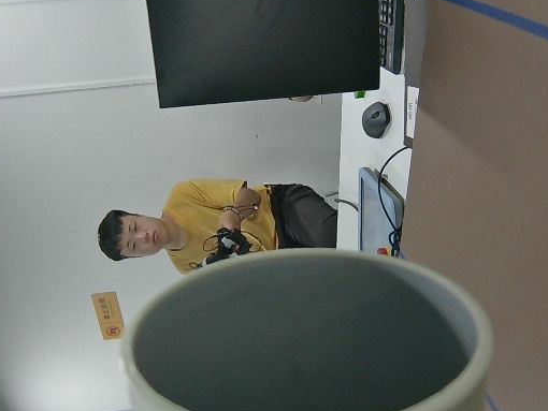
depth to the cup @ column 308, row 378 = 15 centimetres
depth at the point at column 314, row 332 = 15 centimetres
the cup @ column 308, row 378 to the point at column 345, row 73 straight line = 61 centimetres
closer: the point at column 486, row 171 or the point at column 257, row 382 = the point at column 257, row 382
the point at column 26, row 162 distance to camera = 258 centimetres
